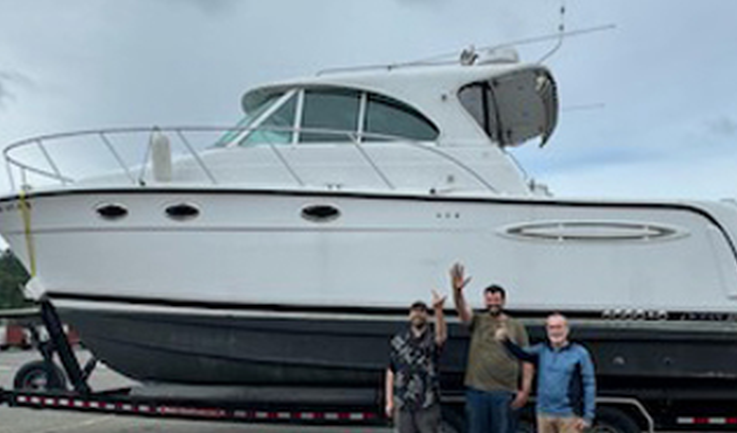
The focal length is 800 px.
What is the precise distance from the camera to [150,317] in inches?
271

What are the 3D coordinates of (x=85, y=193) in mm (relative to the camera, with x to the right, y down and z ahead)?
(-2372, -181, 6898)

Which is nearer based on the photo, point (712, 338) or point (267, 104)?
point (712, 338)

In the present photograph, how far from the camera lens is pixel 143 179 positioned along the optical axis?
6.95 meters

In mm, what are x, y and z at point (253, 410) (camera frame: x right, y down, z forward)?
(-964, 1650, 6695)

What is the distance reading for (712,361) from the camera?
20.2 ft

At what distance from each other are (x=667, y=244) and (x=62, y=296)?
17.0 feet

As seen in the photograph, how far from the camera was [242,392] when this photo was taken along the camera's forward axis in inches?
280

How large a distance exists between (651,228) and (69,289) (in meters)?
4.99

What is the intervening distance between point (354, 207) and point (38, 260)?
2932 mm

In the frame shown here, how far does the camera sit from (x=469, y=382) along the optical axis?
5.50 metres

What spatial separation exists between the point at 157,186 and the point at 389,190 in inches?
76.2

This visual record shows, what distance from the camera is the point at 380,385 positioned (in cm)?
681

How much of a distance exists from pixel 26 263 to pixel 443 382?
12.8 ft

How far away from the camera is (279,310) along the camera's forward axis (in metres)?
6.62

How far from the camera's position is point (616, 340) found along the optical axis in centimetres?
625

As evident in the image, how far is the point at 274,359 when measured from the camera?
6727 mm

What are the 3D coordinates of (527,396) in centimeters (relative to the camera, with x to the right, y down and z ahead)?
(110, 124, 534)

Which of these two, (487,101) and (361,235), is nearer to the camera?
(361,235)

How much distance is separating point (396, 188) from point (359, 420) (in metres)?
2.00
